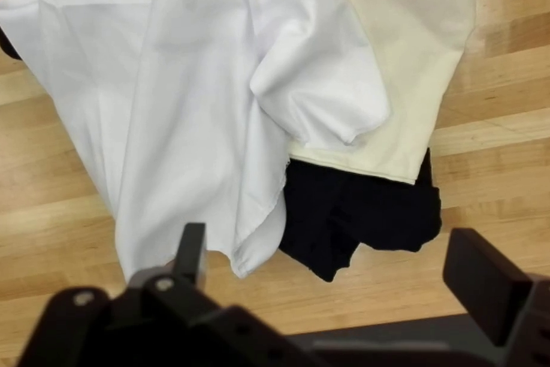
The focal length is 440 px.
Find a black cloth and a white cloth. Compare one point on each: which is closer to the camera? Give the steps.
Black cloth: pixel (350, 208), depth: about 37.5 cm
White cloth: pixel (190, 68), depth: about 30.6 cm
Compare the depths: 30.6 < 37.5
Closer to the camera: white cloth
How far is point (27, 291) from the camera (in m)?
0.490
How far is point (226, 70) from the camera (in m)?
0.303
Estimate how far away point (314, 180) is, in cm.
36.3
